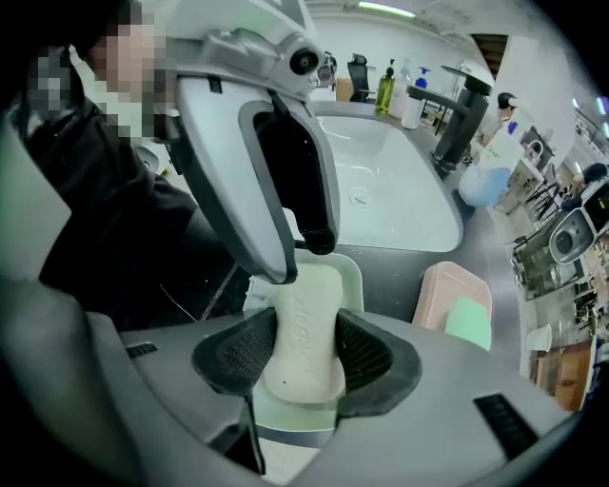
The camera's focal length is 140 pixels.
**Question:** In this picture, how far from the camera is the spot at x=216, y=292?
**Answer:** Around 127 mm

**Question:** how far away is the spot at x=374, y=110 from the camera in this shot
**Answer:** Around 369 mm

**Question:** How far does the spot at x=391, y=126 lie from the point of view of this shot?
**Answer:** Around 305 mm

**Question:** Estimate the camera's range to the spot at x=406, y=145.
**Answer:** Around 254 mm

